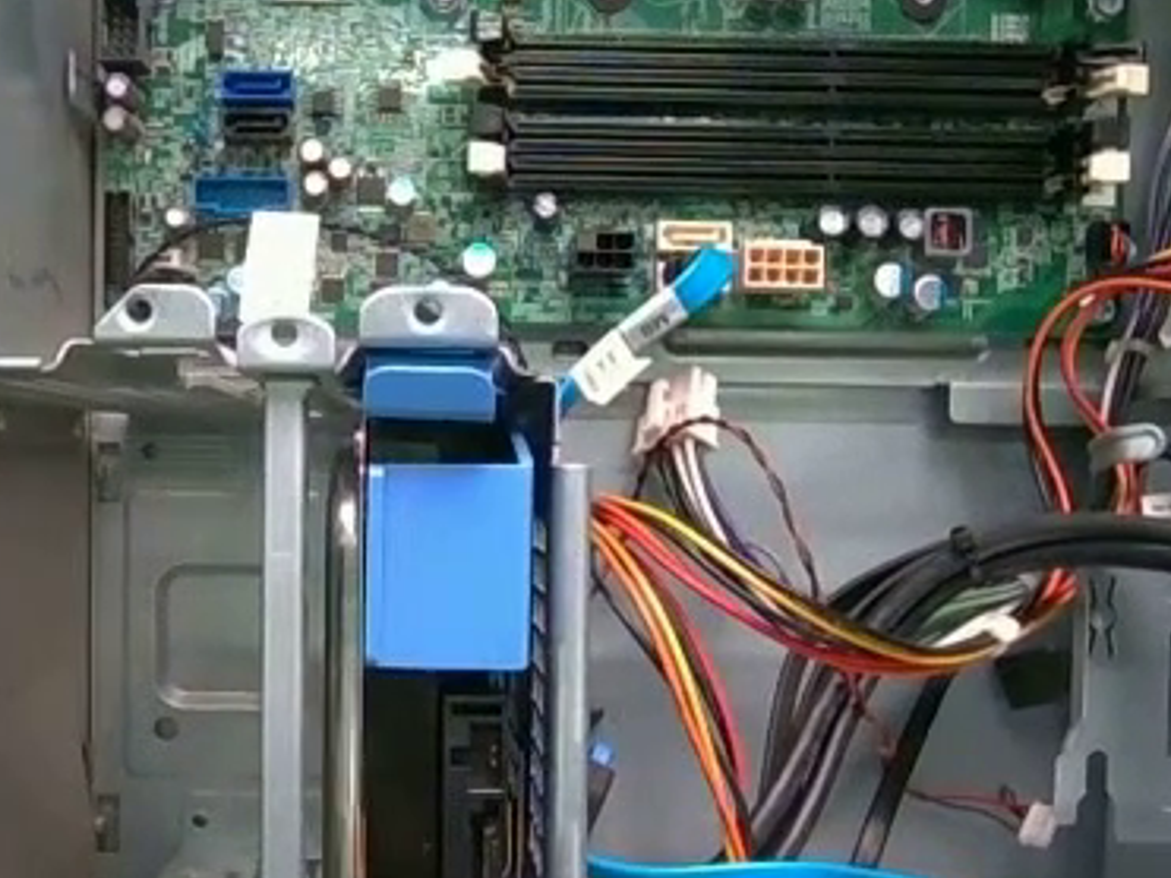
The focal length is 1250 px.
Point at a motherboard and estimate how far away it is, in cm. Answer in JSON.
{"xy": [553, 4], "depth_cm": 29.7}
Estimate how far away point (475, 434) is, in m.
0.163
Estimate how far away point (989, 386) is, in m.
0.303
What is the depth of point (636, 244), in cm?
29.6
